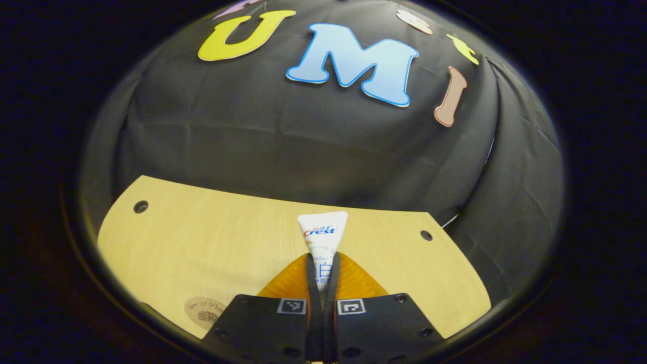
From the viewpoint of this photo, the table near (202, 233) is 0.28 m away.
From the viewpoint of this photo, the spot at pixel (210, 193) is 0.40 m away.
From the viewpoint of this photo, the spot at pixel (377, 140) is 0.52 m away.
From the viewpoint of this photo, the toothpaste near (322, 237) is 0.14 m away.
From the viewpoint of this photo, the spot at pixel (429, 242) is 0.45 m away.
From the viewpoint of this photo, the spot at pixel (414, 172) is 0.60 m away.
